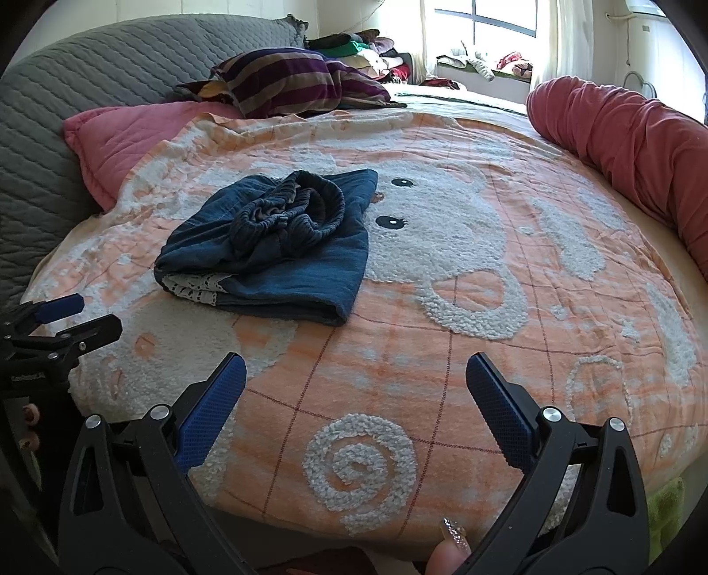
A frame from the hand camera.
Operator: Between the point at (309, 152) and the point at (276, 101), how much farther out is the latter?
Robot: The point at (276, 101) is farther by 124 mm.
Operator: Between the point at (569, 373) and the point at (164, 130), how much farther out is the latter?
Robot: The point at (164, 130) is farther by 317 mm.
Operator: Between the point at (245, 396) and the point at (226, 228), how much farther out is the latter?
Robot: The point at (226, 228) is farther by 58 mm.
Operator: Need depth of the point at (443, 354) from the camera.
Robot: I'd estimate 166 mm.
